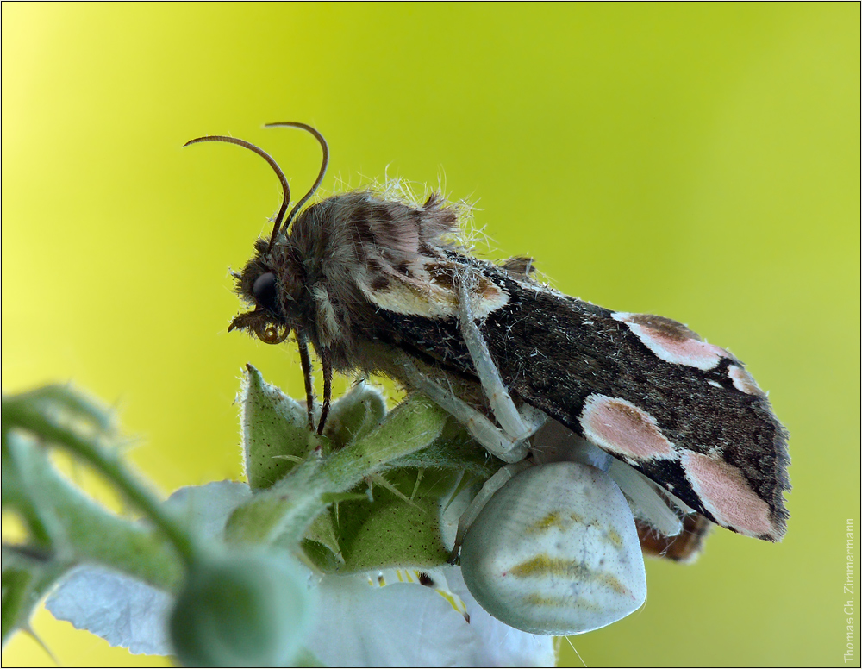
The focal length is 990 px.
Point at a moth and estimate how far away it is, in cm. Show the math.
Pixel: (515, 359)
Edge pixels: (188, 143), (787, 488)
Size in pixels = sqrt((787 - 188)^2 + (488 - 143)^2) = 691 px
True size ≈ 2.5 cm
Distance from the camera = focal length * true size / size in pixels = 990 * 2.5 / 691 = 3.6 cm
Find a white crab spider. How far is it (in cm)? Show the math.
Pixel: (546, 512)
Edge pixels: (459, 287), (606, 623)
Size in pixels = sqrt((606 - 459)^2 + (623 - 287)^2) = 367 px
True size ≈ 1.2 cm
Distance from the camera = focal length * true size / size in pixels = 990 * 1.2 / 367 = 3.2 cm
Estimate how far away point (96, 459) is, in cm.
2.1
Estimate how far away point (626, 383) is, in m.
0.036
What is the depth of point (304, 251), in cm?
3.7
